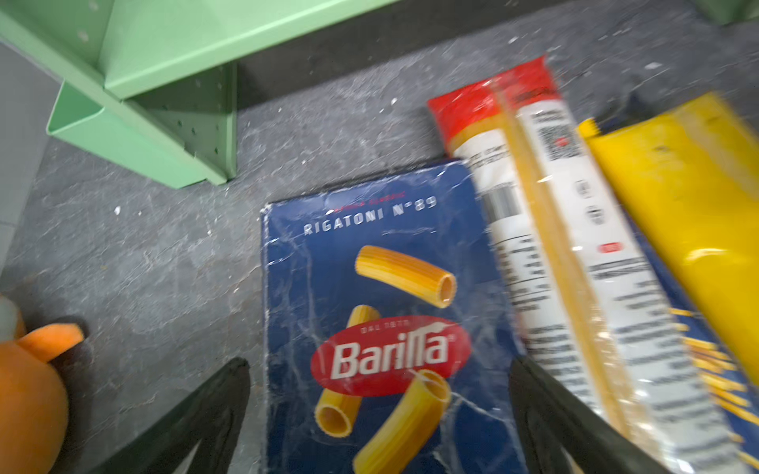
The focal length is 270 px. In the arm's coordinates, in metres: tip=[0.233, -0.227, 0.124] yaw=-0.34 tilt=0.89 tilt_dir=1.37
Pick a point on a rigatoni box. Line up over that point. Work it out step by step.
Rigatoni box: pixel (382, 328)
Going straight down, the gripper lands at: (393, 368)
Offset right in the picture ≈ -0.006 m
Offset up in the picture ≈ 0.019 m
Picture right, in the arm's axes = (cos(yaw), sin(yaw)) = (cos(-0.34), sin(-0.34)) = (0.943, -0.333)
Picture up, in the arm's axes = (-sin(yaw), cos(yaw)) = (0.333, 0.943)
Move = offset right × picture right + offset up × picture up = -0.006 × (0.943, -0.333) + 0.019 × (0.333, 0.943) = (0.001, 0.020) m
New position = tip + move = (0.233, -0.227) + (0.001, 0.020) = (0.234, -0.207) m
Length of the move = √(0.001² + 0.020²) = 0.02002 m
Lined up before moving (within 0.02 m)? 0.02002 ≥ 0.02, so no
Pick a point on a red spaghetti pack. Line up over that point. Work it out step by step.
Red spaghetti pack: pixel (534, 229)
Going straight down, the gripper lands at: (393, 368)
Offset right in the picture ≈ 0.084 m
Offset up in the picture ≈ 0.068 m
Picture right, in the arm's axes = (cos(yaw), sin(yaw)) = (cos(-0.34), sin(-0.34)) = (0.943, -0.333)
Picture up, in the arm's axes = (-sin(yaw), cos(yaw)) = (0.333, 0.943)
Move = offset right × picture right + offset up × picture up = 0.084 × (0.943, -0.333) + 0.068 × (0.333, 0.943) = (0.102, 0.036) m
New position = tip + move = (0.233, -0.227) + (0.102, 0.036) = (0.335, -0.191) m
Length of the move = √(0.102² + 0.036²) = 0.108 m
Lined up before moving (within 0.02 m)? 0.108 ≥ 0.02, so no
